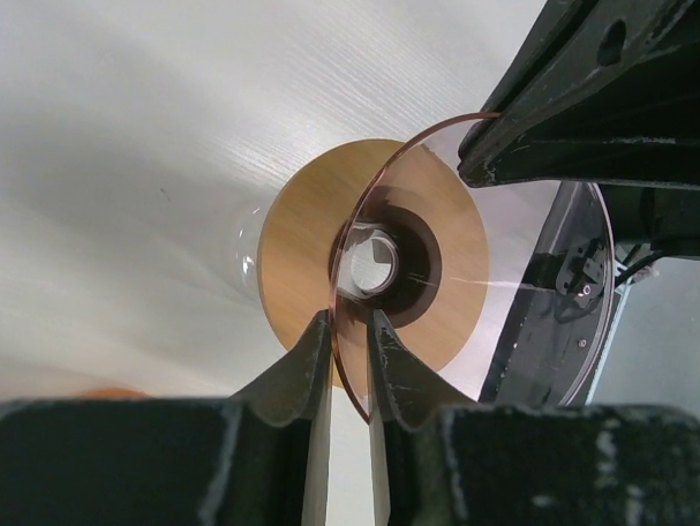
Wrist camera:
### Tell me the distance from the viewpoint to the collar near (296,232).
about 19.7 centimeters

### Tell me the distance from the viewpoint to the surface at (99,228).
about 29.1 centimeters

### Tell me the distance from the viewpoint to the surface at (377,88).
about 37.1 centimeters

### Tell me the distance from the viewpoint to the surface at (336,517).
about 35.9 centimeters

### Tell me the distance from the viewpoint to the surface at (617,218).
about 42.1 centimeters

